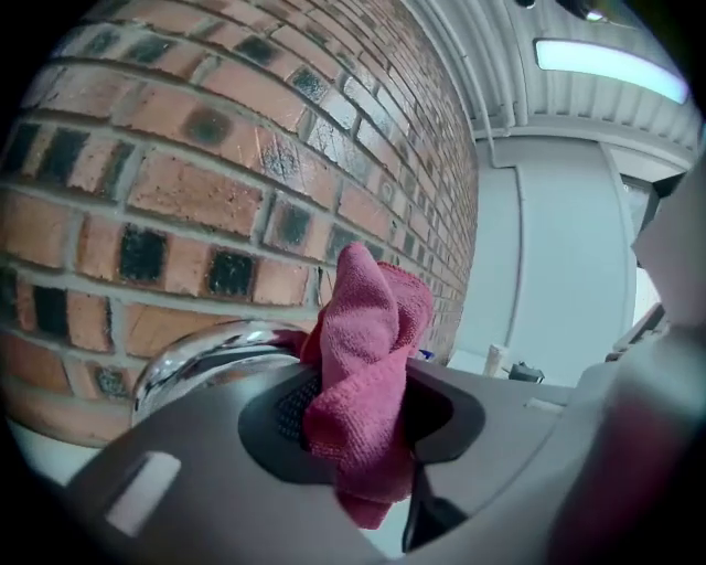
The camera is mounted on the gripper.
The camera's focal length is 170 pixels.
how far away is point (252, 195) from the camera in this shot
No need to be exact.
roughly 5 inches

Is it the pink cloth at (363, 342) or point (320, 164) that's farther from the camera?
point (320, 164)

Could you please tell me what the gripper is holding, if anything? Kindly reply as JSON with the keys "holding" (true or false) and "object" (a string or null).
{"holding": true, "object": "pink cloth"}

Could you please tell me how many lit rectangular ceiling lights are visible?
There is one lit rectangular ceiling light visible.

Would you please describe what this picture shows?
A fisheye view from a gripper shows it holding a folded pink cloth beside a brick wall, with a curved shiny metal object behind it and a pale wall and ceiling with a bright light in the background.

